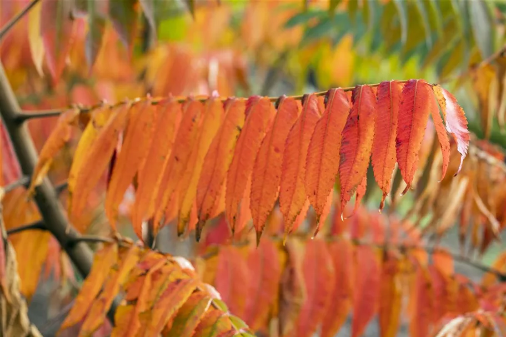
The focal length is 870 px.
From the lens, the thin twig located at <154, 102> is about 619 millimeters away.
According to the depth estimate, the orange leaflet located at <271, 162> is 557 millimeters from the camera.
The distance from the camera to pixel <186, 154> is 587 millimeters.
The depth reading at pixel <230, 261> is 749 millimeters.
